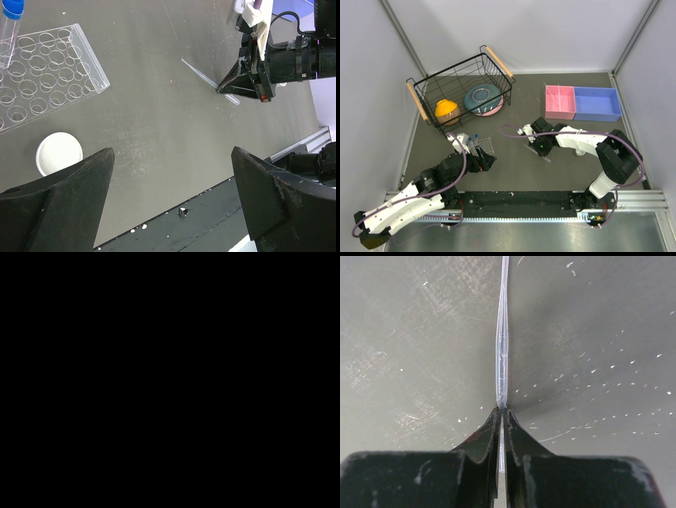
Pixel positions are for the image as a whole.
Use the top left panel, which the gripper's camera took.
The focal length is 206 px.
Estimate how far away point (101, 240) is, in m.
0.244
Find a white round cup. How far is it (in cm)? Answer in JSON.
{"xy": [59, 153], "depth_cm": 21.7}
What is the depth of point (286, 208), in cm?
7.7
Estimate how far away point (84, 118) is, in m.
0.249
